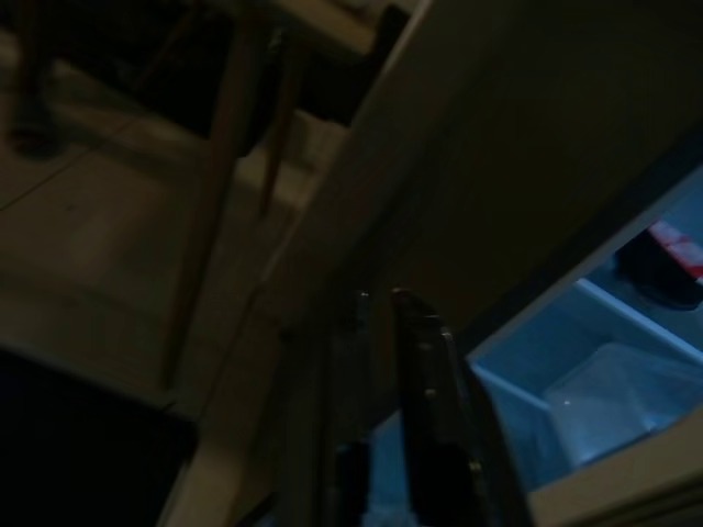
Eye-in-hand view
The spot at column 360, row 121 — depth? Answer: About 829 millimeters
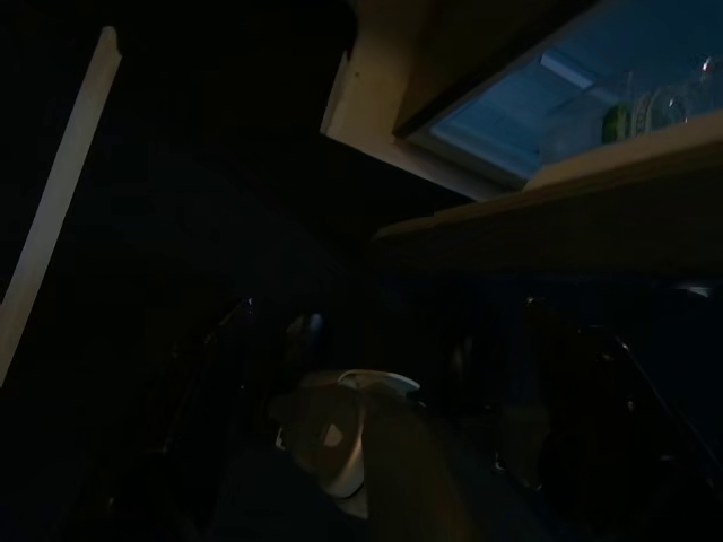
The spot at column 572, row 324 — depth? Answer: About 94 millimeters
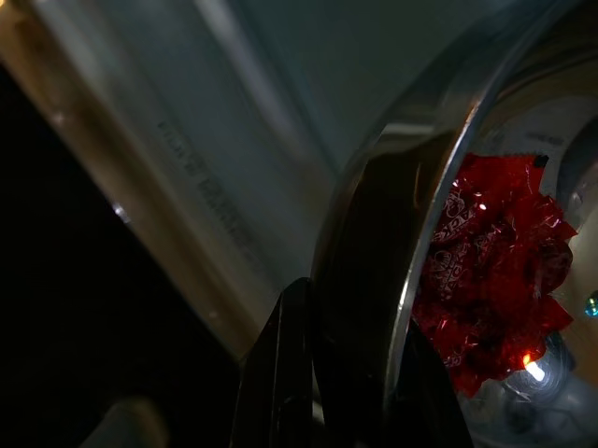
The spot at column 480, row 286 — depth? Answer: About 129 millimeters
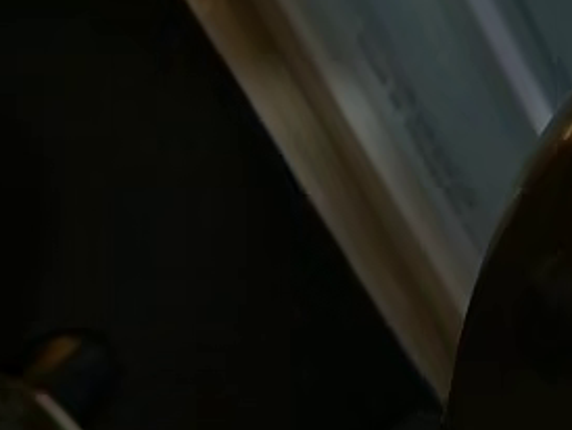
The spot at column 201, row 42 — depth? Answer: About 717 millimeters
